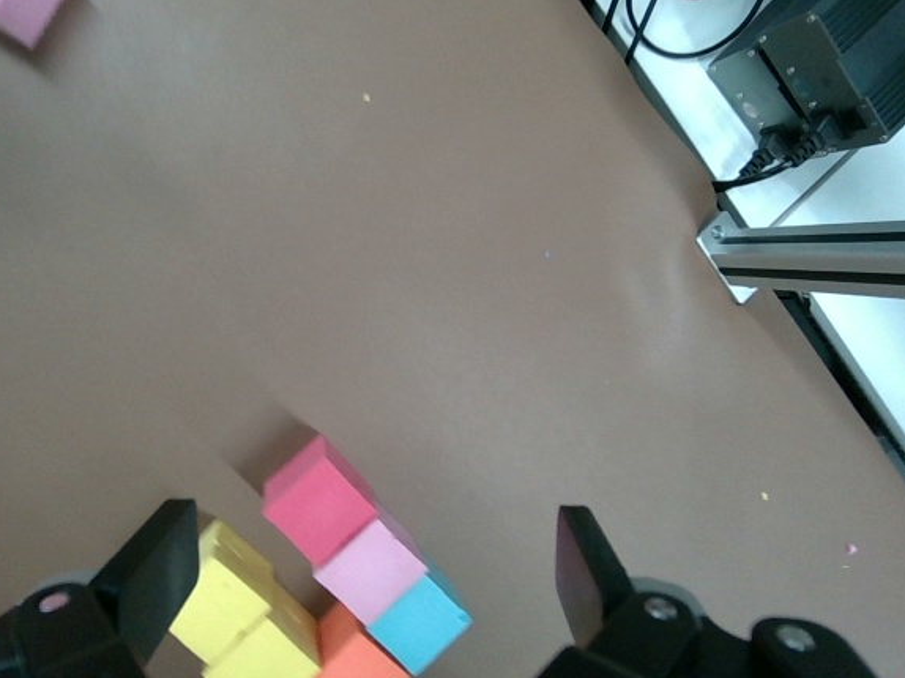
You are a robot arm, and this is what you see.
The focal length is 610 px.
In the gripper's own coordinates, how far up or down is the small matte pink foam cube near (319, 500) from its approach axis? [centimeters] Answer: 10.0 centimeters down.
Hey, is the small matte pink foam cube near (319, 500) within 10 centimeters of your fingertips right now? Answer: No.
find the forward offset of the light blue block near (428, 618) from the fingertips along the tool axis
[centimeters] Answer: 28.0 centimeters.
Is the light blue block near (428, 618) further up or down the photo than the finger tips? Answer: Down.
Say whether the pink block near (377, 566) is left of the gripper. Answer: Yes.
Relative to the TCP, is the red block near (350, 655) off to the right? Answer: No.
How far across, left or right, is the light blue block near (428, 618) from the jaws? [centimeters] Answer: 1.9 centimeters to the right.
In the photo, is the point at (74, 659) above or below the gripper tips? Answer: Below.
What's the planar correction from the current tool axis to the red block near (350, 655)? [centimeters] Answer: 3.9 centimeters to the left, 22.2 centimeters down.
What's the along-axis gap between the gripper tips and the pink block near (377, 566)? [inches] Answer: 10.7 inches.
